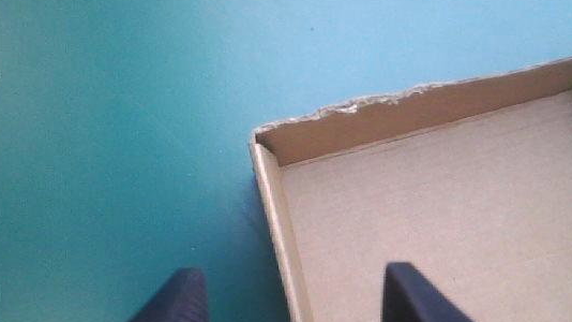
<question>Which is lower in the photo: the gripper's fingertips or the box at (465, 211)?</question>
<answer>the gripper's fingertips</answer>
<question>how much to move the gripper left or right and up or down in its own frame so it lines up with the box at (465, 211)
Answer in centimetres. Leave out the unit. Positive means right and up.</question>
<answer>[10.5, -6.7]</answer>
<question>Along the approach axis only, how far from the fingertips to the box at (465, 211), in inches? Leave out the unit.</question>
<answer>7.2</answer>
